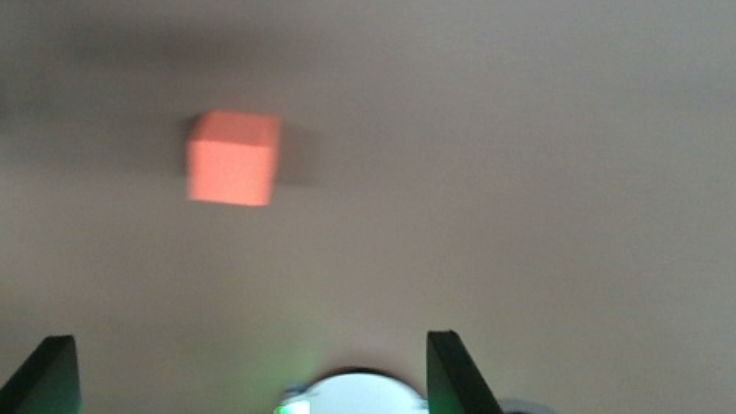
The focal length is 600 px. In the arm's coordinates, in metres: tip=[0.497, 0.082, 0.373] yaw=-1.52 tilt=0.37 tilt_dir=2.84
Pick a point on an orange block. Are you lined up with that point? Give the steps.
Orange block: at (232, 147)
Where the gripper would land: (332, 1)
Error right in the image ≈ -0.080 m
Error up in the image ≈ -0.113 m
Image right, in the arm's axes = (cos(yaw), sin(yaw)) = (cos(-1.52), sin(-1.52)) = (0.051, -0.999)
Image up, in the arm's axes = (-sin(yaw), cos(yaw)) = (0.999, 0.051)
Move = error right * image right + error up * image up = -0.080 * (0.051, -0.999) + (-0.113) * (0.999, 0.051) = (-0.117, 0.074) m
Goal = tip + move = (0.497, 0.082) + (-0.117, 0.074) = (0.380, 0.156) m
Length of the move = sqrt((-0.117)^2 + 0.074^2) = 0.138 m
Lined up (within 0.02 m)? 0.138 >= 0.02, so no
